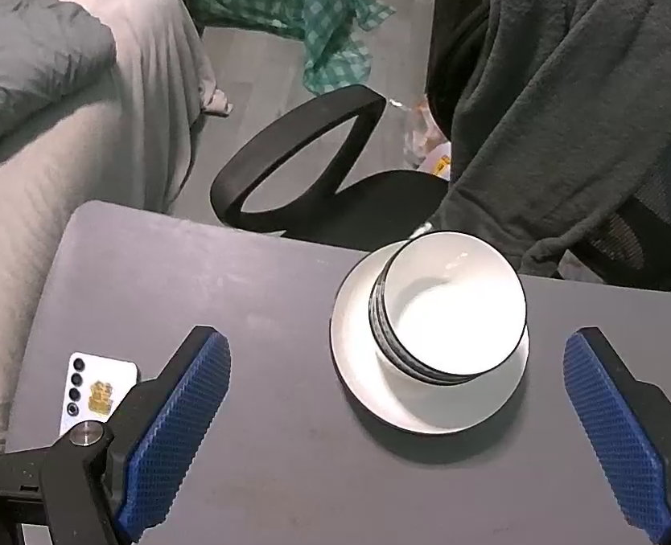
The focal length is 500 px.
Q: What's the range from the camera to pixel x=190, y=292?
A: It's about 42.8 cm away.
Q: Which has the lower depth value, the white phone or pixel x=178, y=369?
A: Pixel x=178, y=369 is closer.
